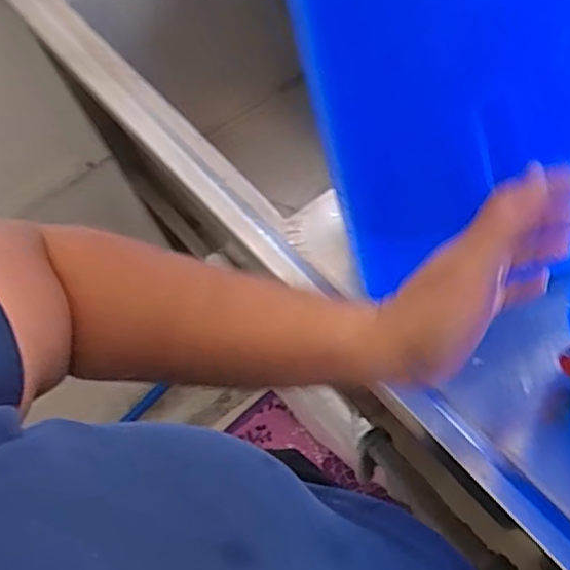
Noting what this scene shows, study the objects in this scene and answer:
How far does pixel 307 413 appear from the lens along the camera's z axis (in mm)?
964

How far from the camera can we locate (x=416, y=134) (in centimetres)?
40.3

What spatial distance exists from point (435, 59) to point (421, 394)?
280 millimetres

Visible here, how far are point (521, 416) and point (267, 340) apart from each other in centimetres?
29.6

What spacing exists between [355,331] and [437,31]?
16.5 cm

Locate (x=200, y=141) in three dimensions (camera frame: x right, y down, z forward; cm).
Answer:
(-8.1, -15.0, 73.6)

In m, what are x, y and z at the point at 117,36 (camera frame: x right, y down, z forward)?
(-0.252, -0.391, 1.154)

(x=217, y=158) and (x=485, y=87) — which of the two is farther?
(x=217, y=158)

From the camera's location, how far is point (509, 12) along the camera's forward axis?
32.9cm

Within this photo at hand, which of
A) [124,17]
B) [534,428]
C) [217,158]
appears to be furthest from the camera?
[124,17]

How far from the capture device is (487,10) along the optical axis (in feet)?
1.081

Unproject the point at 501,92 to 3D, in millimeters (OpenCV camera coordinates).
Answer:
(128, -112, 365)

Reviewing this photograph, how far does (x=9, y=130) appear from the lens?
1197mm

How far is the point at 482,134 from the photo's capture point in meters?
0.388

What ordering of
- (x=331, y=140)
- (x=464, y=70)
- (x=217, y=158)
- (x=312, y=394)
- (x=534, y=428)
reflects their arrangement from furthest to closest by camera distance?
1. (x=312, y=394)
2. (x=217, y=158)
3. (x=534, y=428)
4. (x=331, y=140)
5. (x=464, y=70)

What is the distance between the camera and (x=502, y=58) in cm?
34.8

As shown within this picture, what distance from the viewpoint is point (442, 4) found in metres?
0.332

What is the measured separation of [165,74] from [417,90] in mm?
929

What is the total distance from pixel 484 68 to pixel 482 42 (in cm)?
1.6

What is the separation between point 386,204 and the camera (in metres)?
0.451

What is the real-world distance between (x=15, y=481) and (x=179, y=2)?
1070mm

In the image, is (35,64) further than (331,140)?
Yes

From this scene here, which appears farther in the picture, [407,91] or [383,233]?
[383,233]
